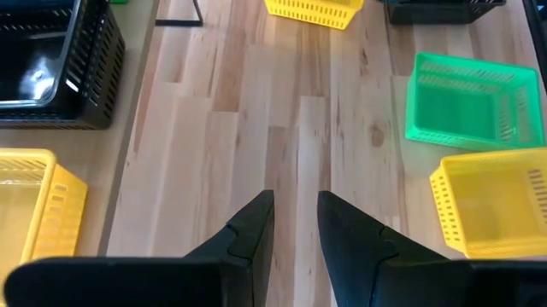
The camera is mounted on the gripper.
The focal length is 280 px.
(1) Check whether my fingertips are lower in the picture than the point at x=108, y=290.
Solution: no
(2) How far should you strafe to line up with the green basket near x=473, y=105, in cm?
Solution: 27.7 centimeters right
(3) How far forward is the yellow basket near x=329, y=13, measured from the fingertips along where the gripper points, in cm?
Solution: 36.8 centimeters
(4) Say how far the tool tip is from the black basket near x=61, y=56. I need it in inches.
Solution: 7.2 inches
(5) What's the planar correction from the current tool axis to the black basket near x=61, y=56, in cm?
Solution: 14.8 centimeters left, then 5.5 centimeters up
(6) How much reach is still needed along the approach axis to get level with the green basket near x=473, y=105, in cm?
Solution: 30.4 centimeters
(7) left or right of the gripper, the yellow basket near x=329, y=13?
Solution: right
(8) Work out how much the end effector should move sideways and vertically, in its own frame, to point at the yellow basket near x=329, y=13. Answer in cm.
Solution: 7.0 centimeters right, then 11.7 centimeters up
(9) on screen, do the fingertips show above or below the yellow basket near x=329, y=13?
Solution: below
